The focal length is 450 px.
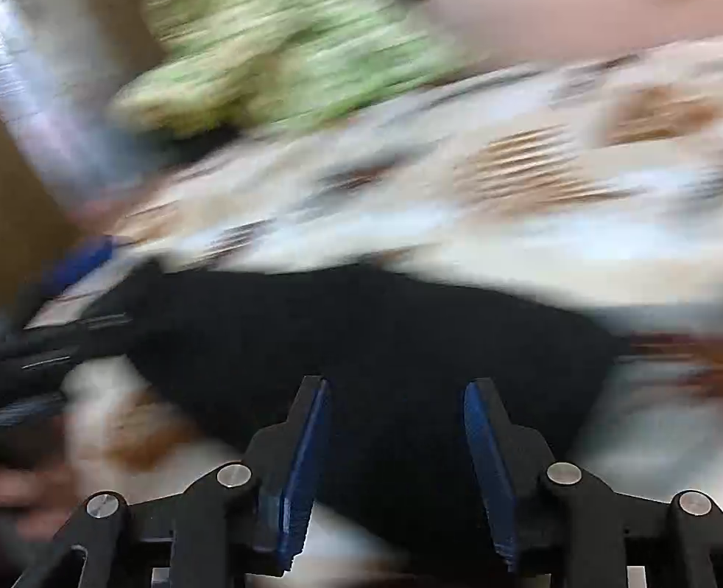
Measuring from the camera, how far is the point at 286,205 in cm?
49.2

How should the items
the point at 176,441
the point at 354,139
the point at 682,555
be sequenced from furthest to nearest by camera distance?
the point at 354,139 → the point at 176,441 → the point at 682,555

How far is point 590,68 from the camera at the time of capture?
443 millimetres

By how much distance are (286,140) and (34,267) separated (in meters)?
0.837

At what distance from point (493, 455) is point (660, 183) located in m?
0.282

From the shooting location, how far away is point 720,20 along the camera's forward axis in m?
0.357

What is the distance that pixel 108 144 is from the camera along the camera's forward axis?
1.156 metres

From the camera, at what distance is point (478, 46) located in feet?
1.947

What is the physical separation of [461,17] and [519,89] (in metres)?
0.212

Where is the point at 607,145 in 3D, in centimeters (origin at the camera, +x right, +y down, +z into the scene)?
(20.6, -12.4, 32.7)

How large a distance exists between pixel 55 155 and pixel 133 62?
1.242ft

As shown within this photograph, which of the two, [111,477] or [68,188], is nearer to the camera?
[111,477]

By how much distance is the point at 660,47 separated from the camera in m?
0.417

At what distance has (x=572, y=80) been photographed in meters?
0.440

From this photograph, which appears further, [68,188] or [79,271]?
[68,188]

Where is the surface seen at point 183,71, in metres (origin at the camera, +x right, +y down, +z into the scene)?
(-0.330, -0.396, 0.709)

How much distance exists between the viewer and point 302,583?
0.183m
